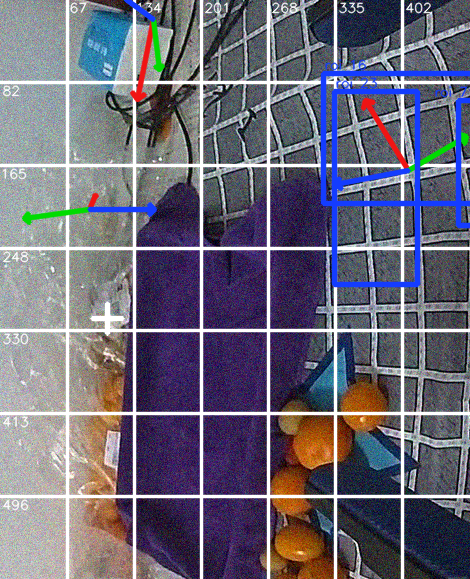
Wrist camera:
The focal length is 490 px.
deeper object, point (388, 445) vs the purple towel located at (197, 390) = the purple towel located at (197, 390)
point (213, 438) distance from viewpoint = 18 inches
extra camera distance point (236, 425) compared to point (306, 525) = 3 inches
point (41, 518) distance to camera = 24 inches
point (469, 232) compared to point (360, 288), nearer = point (469, 232)
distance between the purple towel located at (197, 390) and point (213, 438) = 2 inches
